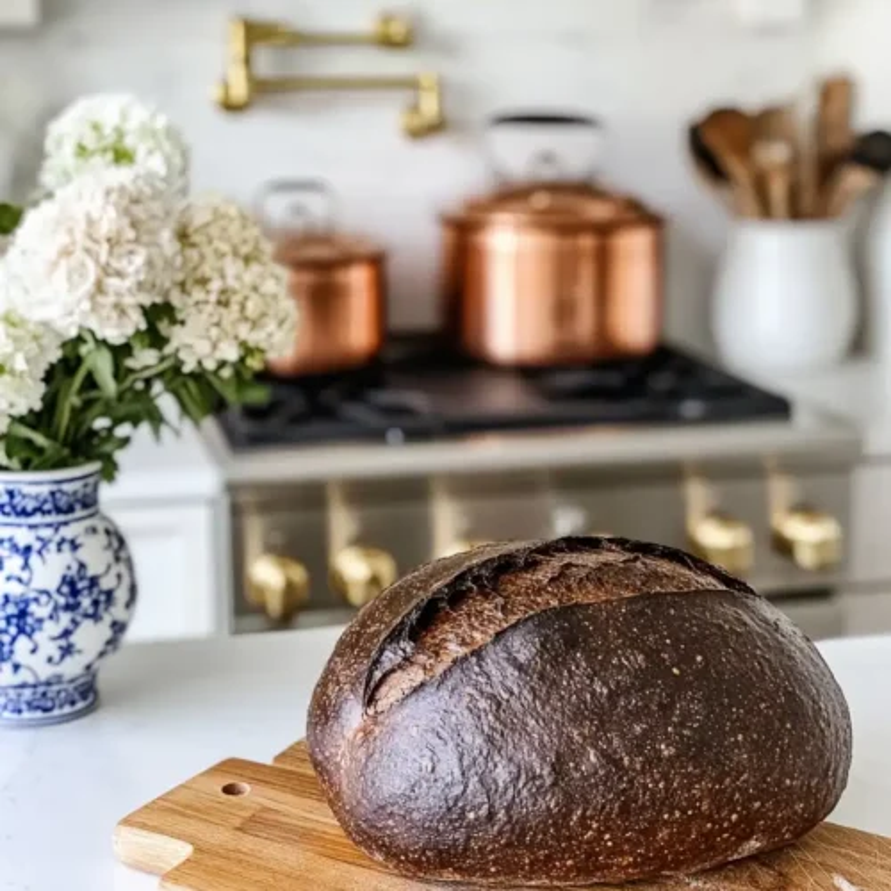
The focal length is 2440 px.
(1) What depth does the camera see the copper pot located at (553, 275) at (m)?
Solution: 2.840 metres
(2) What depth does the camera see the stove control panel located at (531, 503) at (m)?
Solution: 2.574 metres
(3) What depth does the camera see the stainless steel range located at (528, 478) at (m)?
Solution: 2.564 metres
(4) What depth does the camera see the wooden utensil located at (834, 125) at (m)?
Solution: 3.023 metres
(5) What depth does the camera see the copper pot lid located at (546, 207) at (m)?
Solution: 2.850 metres
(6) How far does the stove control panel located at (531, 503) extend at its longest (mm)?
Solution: 644 millimetres
